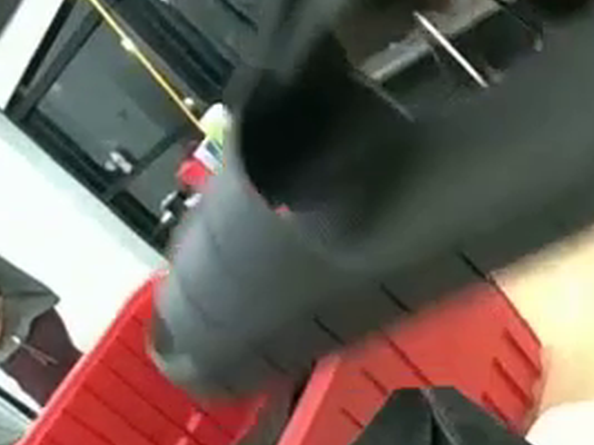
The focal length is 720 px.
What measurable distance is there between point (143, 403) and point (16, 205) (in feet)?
15.893

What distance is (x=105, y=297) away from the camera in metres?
5.523

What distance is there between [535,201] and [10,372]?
3.021 m

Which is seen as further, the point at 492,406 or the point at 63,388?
the point at 63,388

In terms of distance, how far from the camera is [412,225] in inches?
7.88

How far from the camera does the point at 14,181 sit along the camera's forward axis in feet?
17.584

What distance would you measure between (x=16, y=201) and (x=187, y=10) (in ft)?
6.146

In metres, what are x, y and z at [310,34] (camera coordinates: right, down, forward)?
(0.005, -0.060, 0.239)

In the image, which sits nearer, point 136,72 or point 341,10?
point 341,10

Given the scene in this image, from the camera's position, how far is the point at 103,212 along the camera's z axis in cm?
578.4

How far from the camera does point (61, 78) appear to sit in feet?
17.441

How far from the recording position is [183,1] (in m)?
4.606

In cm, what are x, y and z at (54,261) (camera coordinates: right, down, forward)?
(-176.1, 29.6, 534.6)

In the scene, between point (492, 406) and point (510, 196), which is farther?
point (492, 406)

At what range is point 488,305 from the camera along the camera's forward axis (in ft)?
1.831

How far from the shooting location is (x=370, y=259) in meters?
0.200

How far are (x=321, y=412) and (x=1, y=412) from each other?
3.834 metres

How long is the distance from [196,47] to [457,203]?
4780 millimetres

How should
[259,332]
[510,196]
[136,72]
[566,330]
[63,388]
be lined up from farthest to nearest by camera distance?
[136,72] > [63,388] > [566,330] > [259,332] > [510,196]

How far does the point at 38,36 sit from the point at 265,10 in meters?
5.301

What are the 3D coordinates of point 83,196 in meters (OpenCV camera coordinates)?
(-1.663, -0.185, 5.784)

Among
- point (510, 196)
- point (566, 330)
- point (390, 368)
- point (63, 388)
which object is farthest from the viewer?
point (63, 388)

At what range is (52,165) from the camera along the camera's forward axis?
18.760ft
